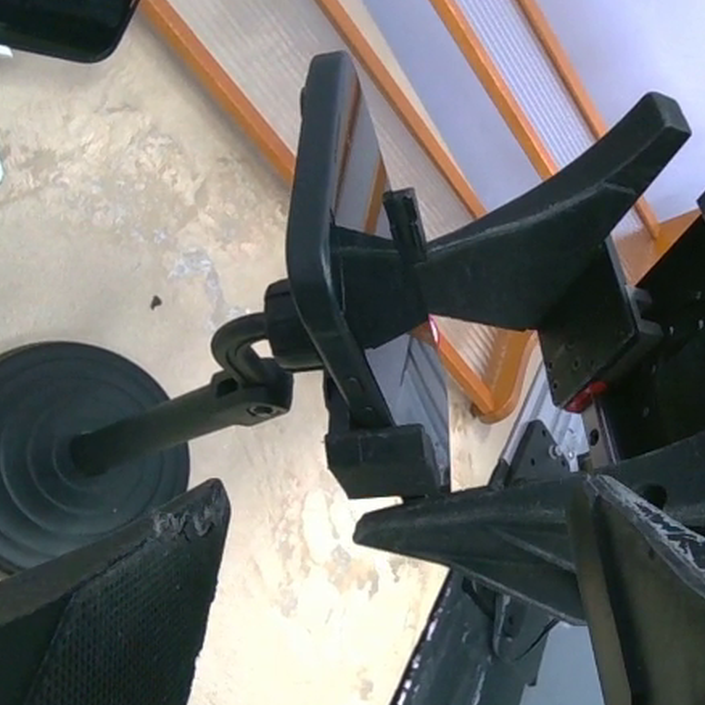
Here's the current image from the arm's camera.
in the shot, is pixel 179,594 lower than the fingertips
Yes.
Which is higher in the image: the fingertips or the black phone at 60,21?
In the image, the black phone at 60,21 appears higher than the fingertips.
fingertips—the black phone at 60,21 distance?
288 millimeters, roughly.
